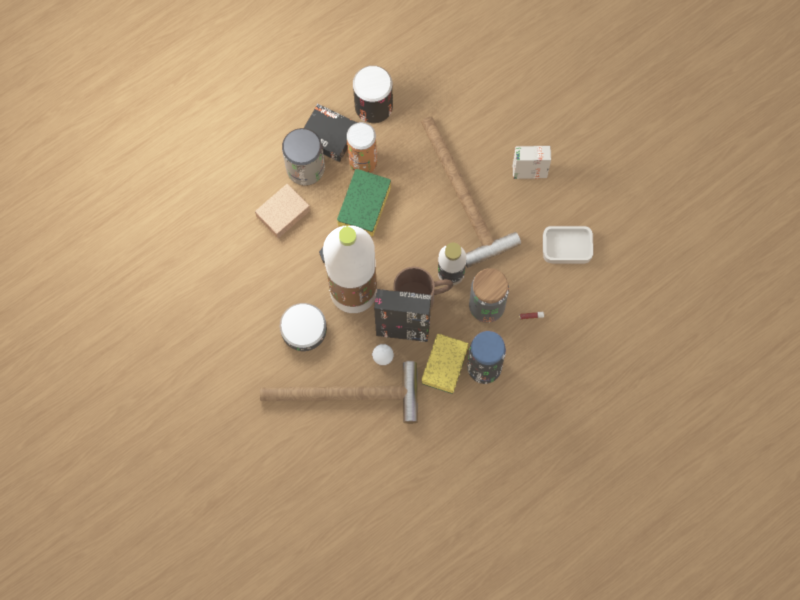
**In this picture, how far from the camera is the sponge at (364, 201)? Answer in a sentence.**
From where the picture was taken, the sponge at (364, 201) is about 287 centimetres away.

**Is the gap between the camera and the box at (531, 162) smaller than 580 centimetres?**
Yes.

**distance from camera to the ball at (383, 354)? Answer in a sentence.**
From the viewpoint of this photo, the ball at (383, 354) is 277 centimetres away.

